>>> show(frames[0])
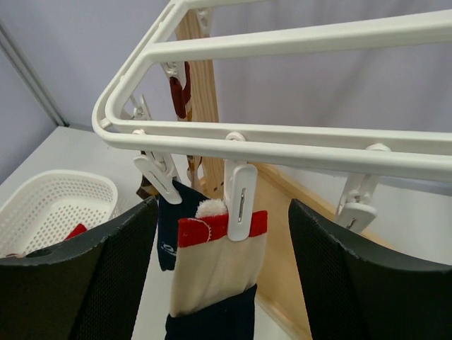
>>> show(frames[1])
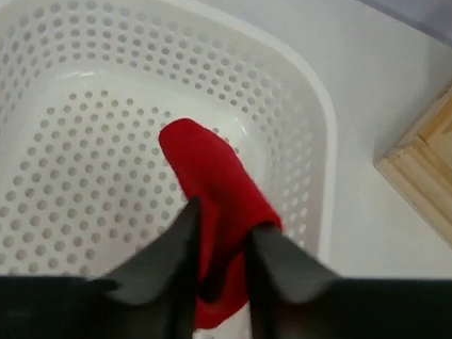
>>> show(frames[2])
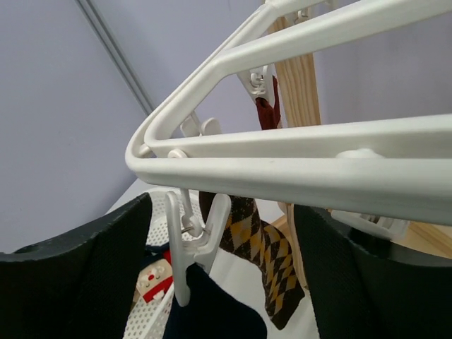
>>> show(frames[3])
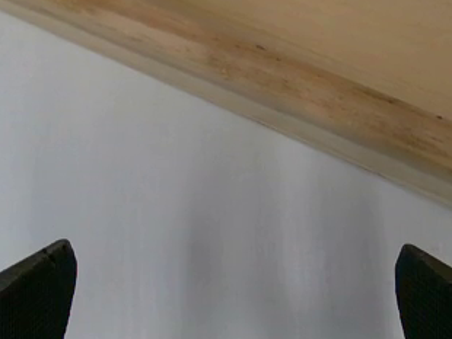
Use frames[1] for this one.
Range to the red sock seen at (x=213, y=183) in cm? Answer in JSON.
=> {"estimate_cm": 14}
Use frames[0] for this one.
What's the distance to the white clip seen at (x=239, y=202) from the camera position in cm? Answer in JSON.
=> {"estimate_cm": 15}
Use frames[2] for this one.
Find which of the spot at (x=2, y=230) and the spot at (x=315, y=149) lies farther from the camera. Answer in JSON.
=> {"estimate": "spot at (x=2, y=230)"}
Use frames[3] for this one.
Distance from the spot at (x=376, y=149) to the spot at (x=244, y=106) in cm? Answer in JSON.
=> {"estimate_cm": 6}
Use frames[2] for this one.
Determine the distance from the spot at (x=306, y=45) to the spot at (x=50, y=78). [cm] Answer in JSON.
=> {"estimate_cm": 69}
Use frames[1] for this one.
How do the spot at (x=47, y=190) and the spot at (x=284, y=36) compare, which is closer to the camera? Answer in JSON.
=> {"estimate": "spot at (x=47, y=190)"}
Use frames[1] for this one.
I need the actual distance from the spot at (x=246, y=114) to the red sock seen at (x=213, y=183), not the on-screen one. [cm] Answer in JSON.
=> {"estimate_cm": 22}
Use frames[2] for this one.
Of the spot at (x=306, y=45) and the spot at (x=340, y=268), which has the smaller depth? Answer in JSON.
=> {"estimate": "spot at (x=340, y=268)"}
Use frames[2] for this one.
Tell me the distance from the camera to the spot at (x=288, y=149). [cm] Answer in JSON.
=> {"estimate_cm": 9}
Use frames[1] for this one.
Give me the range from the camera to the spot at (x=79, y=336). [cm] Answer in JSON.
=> {"estimate_cm": 3}
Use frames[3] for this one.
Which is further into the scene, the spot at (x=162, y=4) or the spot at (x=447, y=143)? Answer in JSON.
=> {"estimate": "spot at (x=162, y=4)"}
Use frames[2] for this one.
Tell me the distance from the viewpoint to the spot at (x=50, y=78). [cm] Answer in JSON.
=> {"estimate_cm": 64}
